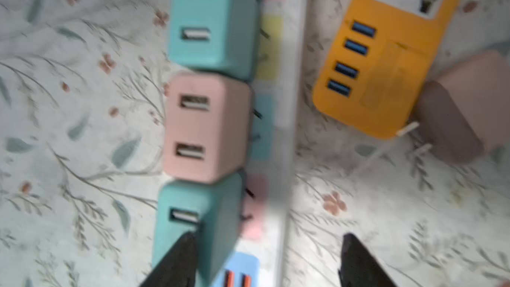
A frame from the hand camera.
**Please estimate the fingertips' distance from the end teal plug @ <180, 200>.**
0.040 m

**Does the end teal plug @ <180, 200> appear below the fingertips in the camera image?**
no

